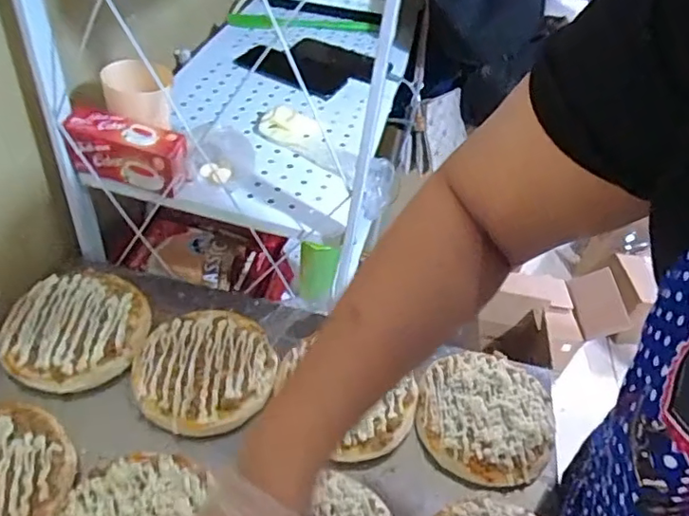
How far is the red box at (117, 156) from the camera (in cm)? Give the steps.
Endpoints: (63, 127), (185, 163)
Real span ≈ 14.1 cm
Span in the image = √((185 − 63)² + (163 − 127)²) = 127 px
Focal length ≈ 570 px
Distance = focal length × real span / span in the image = 570 × 14.1 / 127 = 63.3 cm
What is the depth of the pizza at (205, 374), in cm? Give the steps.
Endpoints: (130, 373), (277, 373)
Real span ≈ 15.6 cm
Span in the image = 277 − 130 = 147 px
Distance = focal length × real span / span in the image = 570 × 15.6 / 147 = 60.5 cm
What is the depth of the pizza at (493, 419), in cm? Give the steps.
Endpoints: (415, 419), (553, 419)
Real span ≈ 14.8 cm
Span in the image = 553 − 415 = 138 px
Distance = focal length × real span / span in the image = 570 × 14.8 / 138 = 61.1 cm
